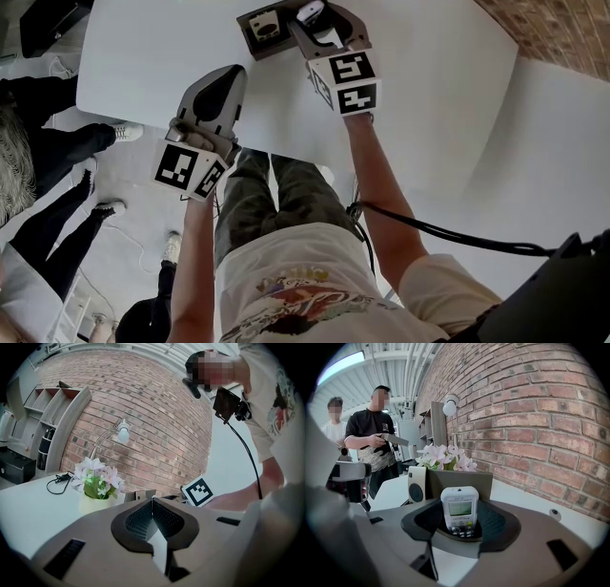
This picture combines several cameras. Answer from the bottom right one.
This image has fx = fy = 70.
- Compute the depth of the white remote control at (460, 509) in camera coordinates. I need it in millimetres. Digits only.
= 89
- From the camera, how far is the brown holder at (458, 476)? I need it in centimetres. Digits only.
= 10.6
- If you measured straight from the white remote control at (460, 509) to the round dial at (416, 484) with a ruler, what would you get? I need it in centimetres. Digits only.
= 8.1
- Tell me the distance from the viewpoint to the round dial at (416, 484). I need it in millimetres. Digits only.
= 109
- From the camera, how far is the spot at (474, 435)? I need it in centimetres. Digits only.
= 41.2
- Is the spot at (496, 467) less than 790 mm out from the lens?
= Yes.
